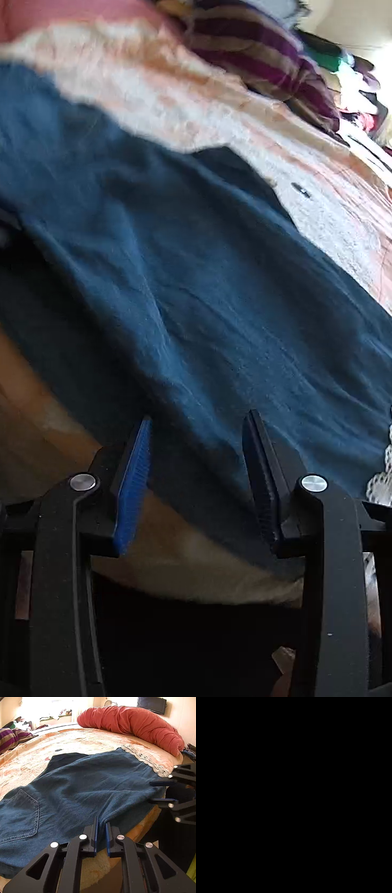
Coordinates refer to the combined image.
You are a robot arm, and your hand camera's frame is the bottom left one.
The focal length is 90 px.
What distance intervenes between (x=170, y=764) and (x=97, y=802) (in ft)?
1.400

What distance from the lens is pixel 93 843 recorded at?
0.237 feet

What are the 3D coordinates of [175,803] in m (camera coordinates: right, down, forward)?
(0.128, 0.014, 0.114)

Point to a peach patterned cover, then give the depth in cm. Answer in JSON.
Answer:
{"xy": [87, 740], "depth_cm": 43.3}

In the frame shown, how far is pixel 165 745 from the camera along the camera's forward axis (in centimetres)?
48.3

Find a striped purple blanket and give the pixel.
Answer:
(1, 740)

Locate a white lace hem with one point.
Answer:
(144, 759)

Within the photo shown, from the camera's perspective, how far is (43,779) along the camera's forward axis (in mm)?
153

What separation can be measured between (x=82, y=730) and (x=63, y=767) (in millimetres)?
642

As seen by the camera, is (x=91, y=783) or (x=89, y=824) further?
(x=91, y=783)

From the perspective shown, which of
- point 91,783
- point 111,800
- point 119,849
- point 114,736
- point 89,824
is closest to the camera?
point 119,849

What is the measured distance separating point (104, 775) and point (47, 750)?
0.332 m

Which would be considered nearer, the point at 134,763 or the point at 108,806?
the point at 108,806

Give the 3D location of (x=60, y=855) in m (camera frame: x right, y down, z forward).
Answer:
(-0.032, 0.050, 0.060)

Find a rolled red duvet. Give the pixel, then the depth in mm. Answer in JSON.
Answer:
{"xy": [132, 724], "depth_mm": 554}

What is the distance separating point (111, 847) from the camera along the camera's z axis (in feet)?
0.226

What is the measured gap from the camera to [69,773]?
0.557 ft

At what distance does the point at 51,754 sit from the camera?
307 millimetres

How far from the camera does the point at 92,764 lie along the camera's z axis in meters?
0.189

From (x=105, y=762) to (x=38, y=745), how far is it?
0.480 metres

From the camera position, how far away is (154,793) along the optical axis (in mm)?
159
